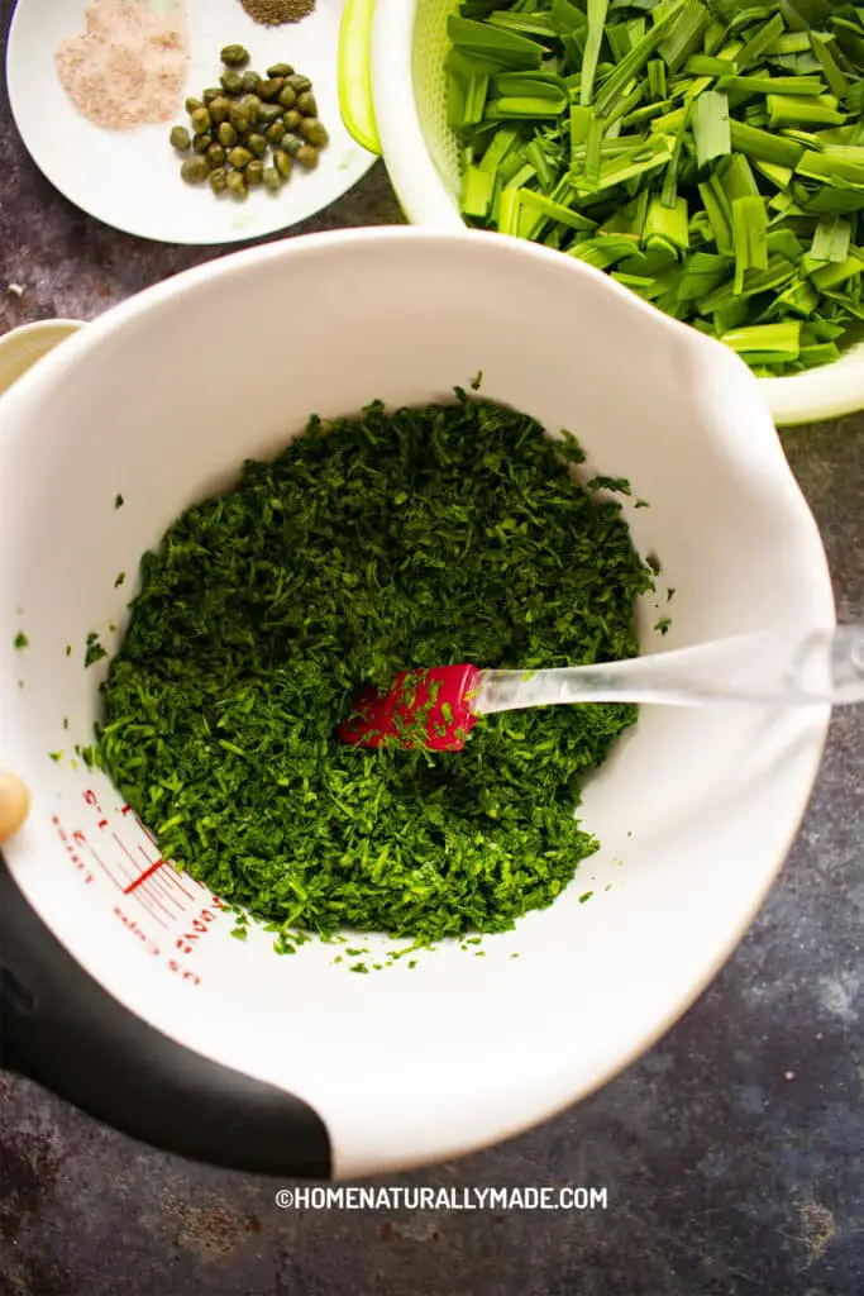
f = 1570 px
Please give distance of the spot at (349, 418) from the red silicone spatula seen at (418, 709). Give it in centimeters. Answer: 10.8 cm.
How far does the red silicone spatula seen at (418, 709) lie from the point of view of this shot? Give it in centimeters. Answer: 55.4 cm.
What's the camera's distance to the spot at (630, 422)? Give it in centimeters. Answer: 53.0 cm.
